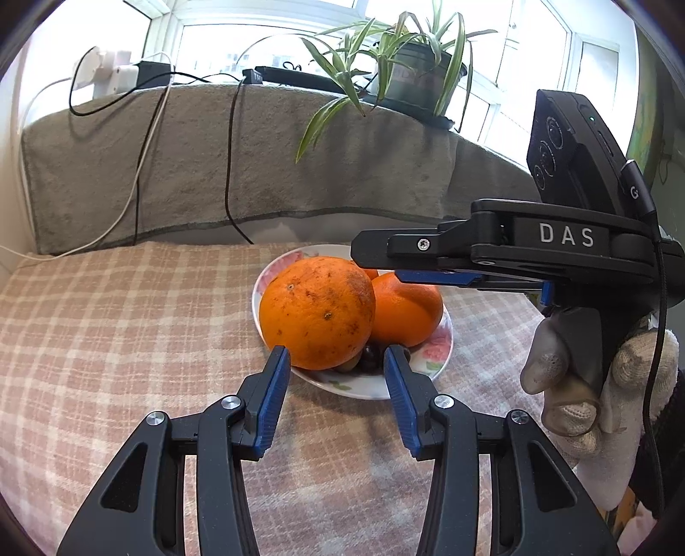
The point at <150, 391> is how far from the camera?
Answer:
147 mm
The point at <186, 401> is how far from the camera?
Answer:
152 mm
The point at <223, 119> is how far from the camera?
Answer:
228 mm
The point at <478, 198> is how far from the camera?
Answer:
413 mm
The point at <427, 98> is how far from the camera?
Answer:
277 mm
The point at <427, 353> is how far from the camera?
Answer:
206 mm
